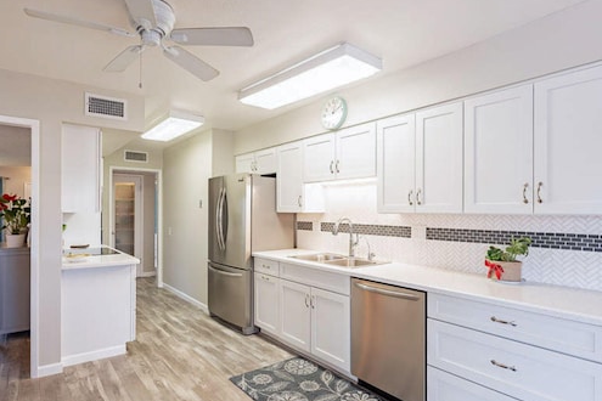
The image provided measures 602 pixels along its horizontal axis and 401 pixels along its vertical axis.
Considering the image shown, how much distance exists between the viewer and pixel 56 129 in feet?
9.48

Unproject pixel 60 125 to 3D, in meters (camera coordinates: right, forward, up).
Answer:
(-2.07, 2.91, 0.64)

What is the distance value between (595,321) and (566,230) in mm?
832

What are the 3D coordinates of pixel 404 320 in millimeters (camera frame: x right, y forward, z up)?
(691, 2456, -815)

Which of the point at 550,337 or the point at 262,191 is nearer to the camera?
the point at 550,337

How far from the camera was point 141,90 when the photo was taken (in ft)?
10.8

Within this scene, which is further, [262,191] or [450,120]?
[262,191]

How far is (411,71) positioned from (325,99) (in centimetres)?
93

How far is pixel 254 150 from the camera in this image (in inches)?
178

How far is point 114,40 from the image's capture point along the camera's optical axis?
232 cm

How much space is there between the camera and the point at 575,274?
2.32m

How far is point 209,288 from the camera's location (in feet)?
14.5

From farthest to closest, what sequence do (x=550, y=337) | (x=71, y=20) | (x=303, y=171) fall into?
(x=303, y=171) → (x=550, y=337) → (x=71, y=20)

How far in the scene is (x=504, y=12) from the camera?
7.15 feet

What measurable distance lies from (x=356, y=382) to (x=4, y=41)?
3537 millimetres

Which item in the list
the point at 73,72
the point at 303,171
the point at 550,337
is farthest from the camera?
the point at 303,171

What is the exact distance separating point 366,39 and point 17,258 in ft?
13.3

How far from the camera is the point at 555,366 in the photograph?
1848mm

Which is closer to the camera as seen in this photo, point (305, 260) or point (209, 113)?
point (305, 260)

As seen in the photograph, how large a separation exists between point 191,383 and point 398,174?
2.36 metres

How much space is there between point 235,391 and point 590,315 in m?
2.24

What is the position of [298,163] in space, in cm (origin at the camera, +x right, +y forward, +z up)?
(-4, 387, 40)

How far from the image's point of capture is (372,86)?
3.18 metres
